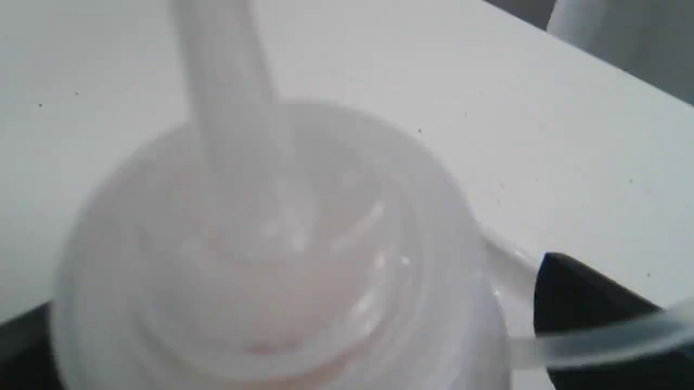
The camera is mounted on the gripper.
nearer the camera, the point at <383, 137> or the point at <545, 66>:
the point at <383, 137>
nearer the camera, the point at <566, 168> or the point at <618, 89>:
the point at <566, 168>
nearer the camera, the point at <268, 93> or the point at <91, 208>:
the point at <91, 208>
